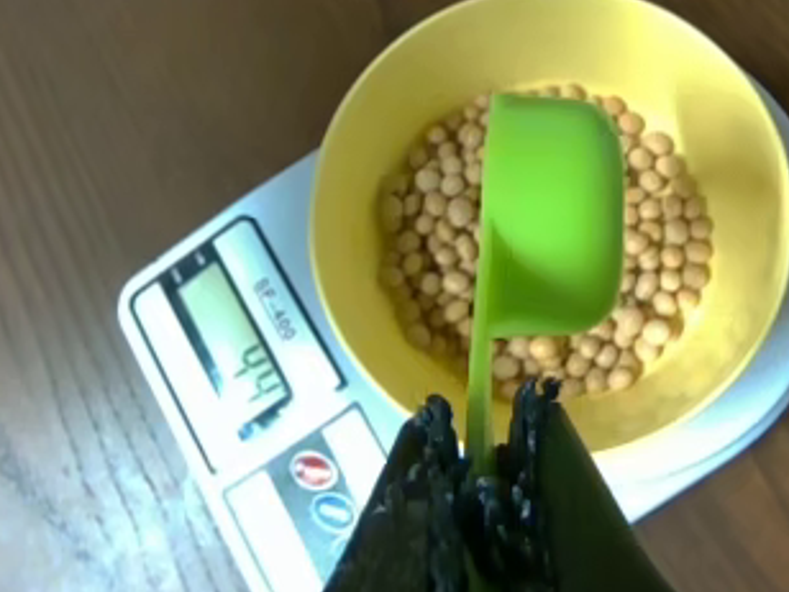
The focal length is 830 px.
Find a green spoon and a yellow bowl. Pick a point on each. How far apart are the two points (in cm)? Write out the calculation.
Green spoon: pixel (552, 213), depth ≈ 12.3 cm
Yellow bowl: pixel (739, 165), depth ≈ 21.5 cm
Gap in the image plane ≈ 5.9 cm
Depth gap = 21.5 − 12.3 = 9.2 cm
Straight-line distance = √(gap in the image plane² + depth gap²) = √(5.9² + 9.2²) = 10.9 cm
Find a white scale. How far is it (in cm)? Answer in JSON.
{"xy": [265, 470], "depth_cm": 26.3}
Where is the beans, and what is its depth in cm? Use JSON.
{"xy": [429, 213], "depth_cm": 23.7}
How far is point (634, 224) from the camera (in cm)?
23.7
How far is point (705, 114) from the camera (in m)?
0.221
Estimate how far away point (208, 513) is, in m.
0.280
